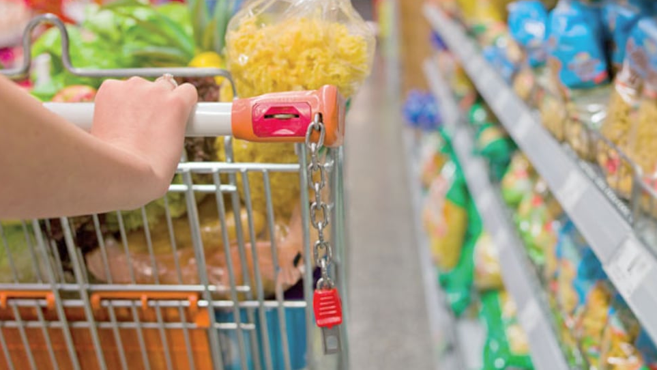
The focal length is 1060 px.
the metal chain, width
1.8 cm

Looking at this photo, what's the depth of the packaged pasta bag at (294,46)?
108.7 cm

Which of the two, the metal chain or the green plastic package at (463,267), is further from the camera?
The green plastic package

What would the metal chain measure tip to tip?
15.6 cm

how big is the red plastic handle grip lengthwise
10.0 cm

